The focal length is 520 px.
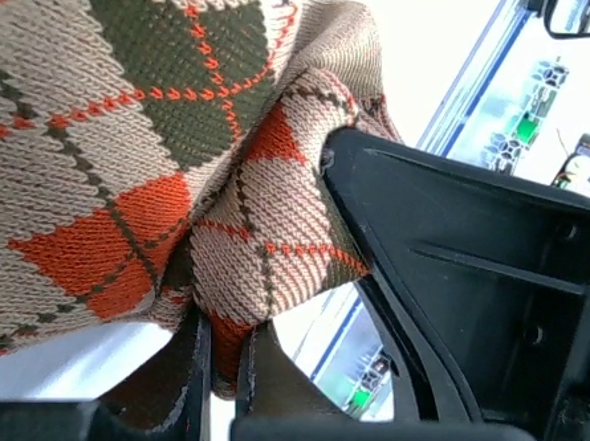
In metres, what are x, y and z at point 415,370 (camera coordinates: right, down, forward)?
(0.037, 0.047, 0.161)

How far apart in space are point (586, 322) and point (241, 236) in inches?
3.86

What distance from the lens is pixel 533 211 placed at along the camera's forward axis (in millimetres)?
155

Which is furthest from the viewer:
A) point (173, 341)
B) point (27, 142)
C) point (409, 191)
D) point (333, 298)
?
point (333, 298)

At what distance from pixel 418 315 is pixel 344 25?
0.08 metres

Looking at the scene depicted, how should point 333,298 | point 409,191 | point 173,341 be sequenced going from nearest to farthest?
point 173,341 → point 409,191 → point 333,298

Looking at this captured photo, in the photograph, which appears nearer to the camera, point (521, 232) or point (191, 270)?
point (191, 270)

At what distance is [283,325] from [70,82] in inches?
8.54

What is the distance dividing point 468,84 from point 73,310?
0.32 m

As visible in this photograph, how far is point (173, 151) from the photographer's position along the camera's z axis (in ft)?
0.33

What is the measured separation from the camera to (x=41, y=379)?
115 millimetres

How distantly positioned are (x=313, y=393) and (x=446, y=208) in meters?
0.08

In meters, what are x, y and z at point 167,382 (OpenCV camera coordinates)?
(-0.021, 0.027, 0.085)

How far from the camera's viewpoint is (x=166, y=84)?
0.09 m

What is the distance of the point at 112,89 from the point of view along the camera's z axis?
0.08 meters

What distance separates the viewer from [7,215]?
0.254ft

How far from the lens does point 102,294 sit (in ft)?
0.35

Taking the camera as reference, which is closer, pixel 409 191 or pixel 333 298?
pixel 409 191

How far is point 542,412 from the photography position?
0.15m

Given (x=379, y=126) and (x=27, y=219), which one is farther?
(x=379, y=126)

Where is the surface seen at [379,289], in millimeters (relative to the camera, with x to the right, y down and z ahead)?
(25, 20, 154)

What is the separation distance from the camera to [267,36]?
109 millimetres
